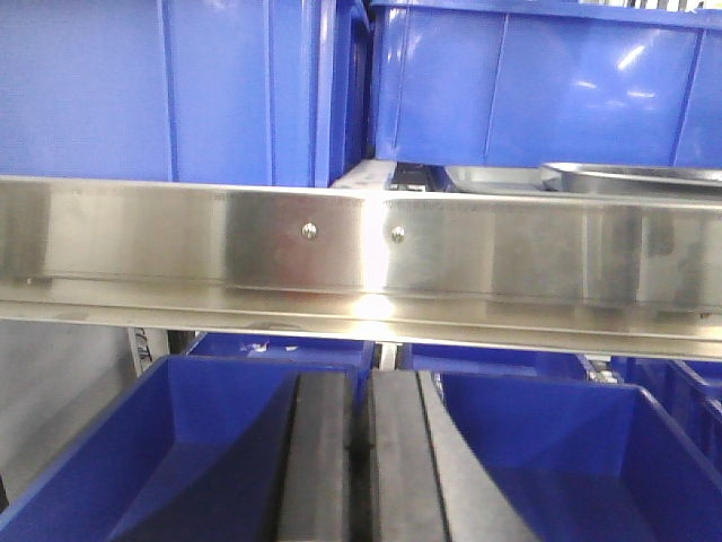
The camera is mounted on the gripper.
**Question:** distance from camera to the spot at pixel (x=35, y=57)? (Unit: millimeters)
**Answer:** 354 millimeters.

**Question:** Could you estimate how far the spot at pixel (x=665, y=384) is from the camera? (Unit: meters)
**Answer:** 0.860 meters.

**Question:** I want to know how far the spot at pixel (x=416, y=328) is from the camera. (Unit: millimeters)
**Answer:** 373 millimeters.

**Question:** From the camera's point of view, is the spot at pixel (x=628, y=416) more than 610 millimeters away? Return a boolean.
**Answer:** True

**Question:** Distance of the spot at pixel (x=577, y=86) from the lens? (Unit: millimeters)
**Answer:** 583 millimeters.

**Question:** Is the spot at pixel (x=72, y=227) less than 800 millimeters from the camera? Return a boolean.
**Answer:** True

